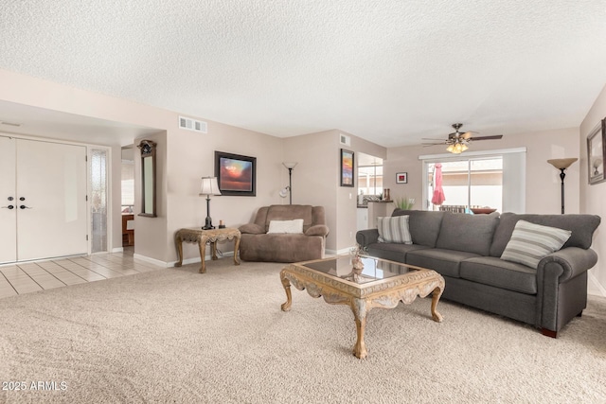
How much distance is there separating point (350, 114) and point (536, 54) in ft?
7.67

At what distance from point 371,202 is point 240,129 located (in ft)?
11.4

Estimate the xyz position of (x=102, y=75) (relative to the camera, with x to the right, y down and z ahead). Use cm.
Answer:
(-209, -132, 314)

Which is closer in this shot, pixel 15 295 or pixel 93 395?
pixel 93 395

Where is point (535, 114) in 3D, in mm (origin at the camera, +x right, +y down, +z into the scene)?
(3535, -1325, 4586)

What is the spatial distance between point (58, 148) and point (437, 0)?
5.97 meters

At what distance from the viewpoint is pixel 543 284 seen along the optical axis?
2236 mm

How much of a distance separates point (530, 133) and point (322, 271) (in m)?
5.70

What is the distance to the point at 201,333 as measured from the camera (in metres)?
2.25

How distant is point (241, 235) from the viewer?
494 centimetres

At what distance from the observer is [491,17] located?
2.11 m

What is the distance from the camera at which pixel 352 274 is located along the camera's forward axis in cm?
234

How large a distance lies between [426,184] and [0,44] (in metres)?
7.09

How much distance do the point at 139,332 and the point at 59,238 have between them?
4.16 m

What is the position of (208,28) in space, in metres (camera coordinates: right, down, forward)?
(-0.72, -1.32, 2.29)

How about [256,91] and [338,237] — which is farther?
[338,237]

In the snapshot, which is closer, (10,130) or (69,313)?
(69,313)

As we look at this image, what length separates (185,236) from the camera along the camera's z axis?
174 inches

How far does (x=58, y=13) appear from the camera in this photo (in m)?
2.10

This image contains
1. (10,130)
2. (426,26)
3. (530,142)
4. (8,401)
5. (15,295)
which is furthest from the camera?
(530,142)

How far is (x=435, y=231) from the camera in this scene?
3672mm

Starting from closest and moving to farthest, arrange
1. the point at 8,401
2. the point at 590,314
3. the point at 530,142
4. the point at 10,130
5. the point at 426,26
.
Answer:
the point at 8,401 → the point at 426,26 → the point at 590,314 → the point at 10,130 → the point at 530,142

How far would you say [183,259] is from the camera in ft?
15.3
